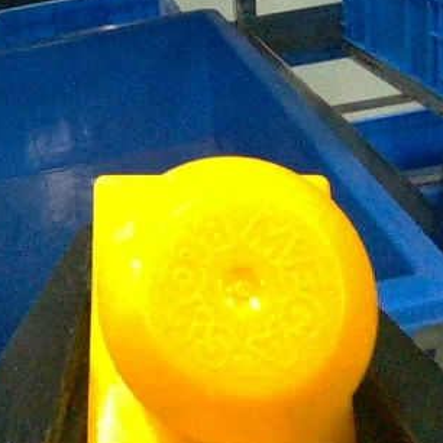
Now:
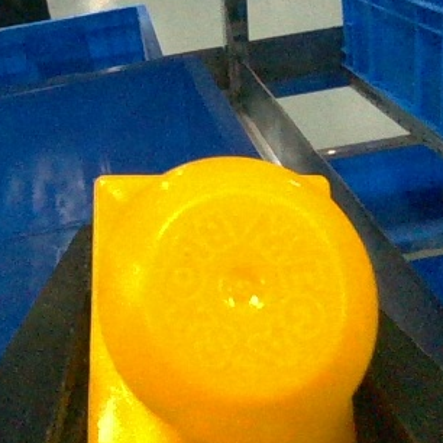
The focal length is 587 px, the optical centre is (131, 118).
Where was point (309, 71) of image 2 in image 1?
[311, 43]
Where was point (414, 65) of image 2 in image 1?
[405, 28]
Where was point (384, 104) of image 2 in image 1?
[379, 69]
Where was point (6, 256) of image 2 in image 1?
[51, 186]
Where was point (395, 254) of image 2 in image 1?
[385, 162]
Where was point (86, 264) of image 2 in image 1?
on the gripper
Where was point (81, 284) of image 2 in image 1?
on the gripper
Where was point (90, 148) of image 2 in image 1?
[124, 91]
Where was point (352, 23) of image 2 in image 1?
out of view
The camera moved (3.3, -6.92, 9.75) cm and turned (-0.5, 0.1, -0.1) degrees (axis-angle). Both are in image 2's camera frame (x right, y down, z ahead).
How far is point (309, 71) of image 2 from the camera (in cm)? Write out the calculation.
Match in image 1: (311, 43)
Lens distortion: small
Corrected for the turn = (311, 43) rotated by (0.5, -0.1, 0.1) degrees = (310, 38)
Shift in y = 38 - 71 = -33 px
Pixels from centre = 38 - 118 = -80 px
Depth = (focal length * move down - pixels from centre * move ahead) / shift = (587 * (-6.92) - (-80) * 9.75) / (-33) = (-4062.04 - (-780)) / (-33) = -3282.04 / (-33) = 99.5 cm
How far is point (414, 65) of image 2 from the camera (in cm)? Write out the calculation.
Match in image 1: (405, 28)
Lens distortion: small
Corrected for the turn = (405, 28) rotated by (0.5, -0.1, 0.1) degrees = (404, 23)
Shift in y = 23 - 65 = -42 px
Pixels from centre = 23 - 118 = -95 px
Depth = (focal length * move down - pixels from centre * move ahead) / shift = (587 * (-6.92) - (-95) * 9.75) / (-42) = (-4062.04 - (-926.25)) / (-42) = -3135.79 / (-42) = 74.7 cm
